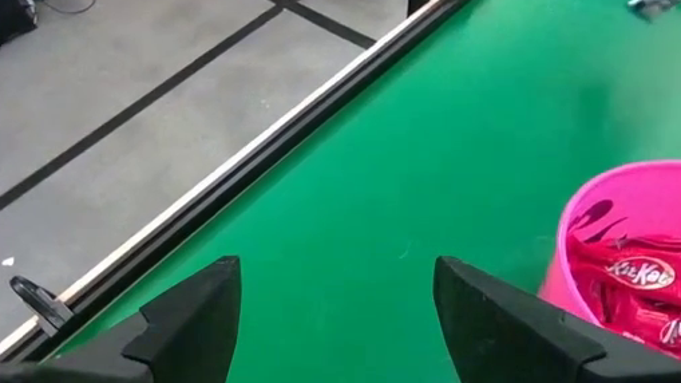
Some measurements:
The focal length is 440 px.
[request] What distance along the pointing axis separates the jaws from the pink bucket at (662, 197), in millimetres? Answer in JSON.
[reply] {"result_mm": 165}
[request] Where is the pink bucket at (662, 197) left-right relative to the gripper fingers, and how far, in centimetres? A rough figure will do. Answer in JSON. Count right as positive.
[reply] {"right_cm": 22}
